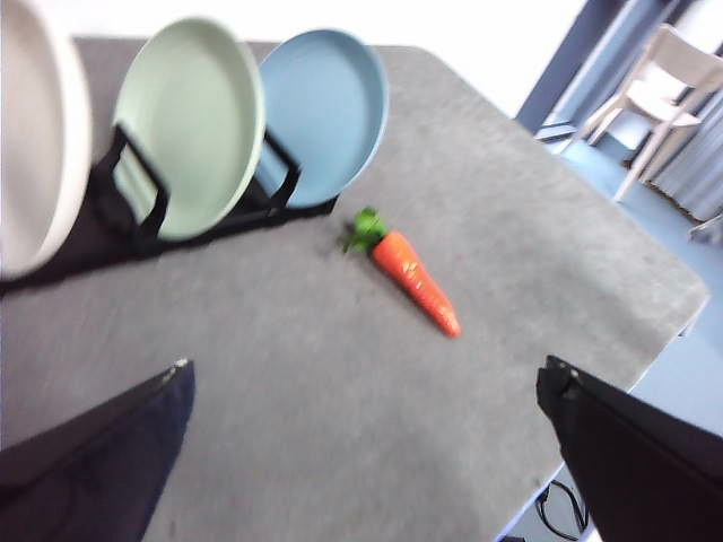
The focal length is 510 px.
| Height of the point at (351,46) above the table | 0.174m |
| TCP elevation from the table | 0.290m |
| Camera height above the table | 0.398m |
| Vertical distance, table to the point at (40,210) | 0.074m |
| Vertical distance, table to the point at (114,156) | 0.031m |
